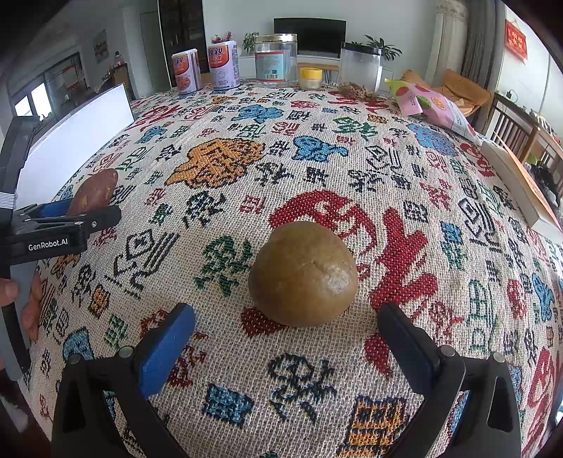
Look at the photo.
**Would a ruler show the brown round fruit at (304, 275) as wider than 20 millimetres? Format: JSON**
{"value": true}

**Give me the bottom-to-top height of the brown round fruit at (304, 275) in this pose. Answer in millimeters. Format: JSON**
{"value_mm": 42}

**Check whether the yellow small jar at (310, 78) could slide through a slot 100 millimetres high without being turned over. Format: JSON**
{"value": true}

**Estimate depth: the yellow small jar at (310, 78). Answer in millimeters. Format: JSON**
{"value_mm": 336}

